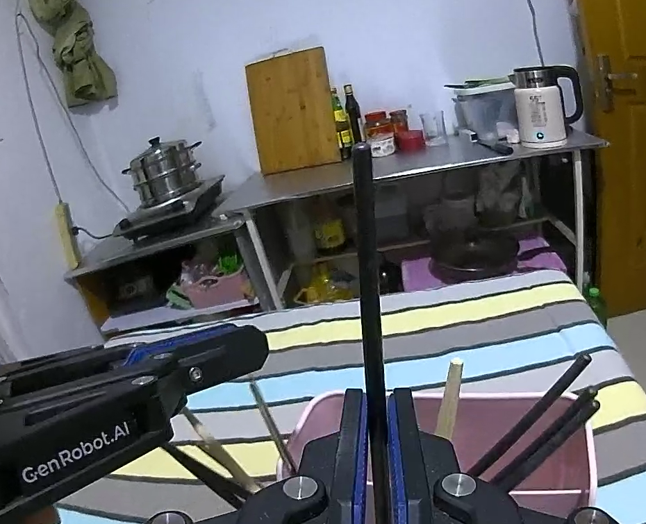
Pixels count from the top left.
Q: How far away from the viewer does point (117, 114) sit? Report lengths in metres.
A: Approximately 1.377 m.
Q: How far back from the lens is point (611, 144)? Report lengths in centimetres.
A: 96.7 cm, roughly.
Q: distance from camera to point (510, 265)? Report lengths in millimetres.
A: Point (510, 265) sits about 1105 mm away.
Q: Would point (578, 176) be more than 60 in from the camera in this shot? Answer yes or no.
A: No.
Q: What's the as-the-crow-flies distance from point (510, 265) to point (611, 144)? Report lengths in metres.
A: It comes to 0.468 m.
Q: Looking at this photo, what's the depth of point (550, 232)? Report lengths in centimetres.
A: I'd estimate 124.1 cm.
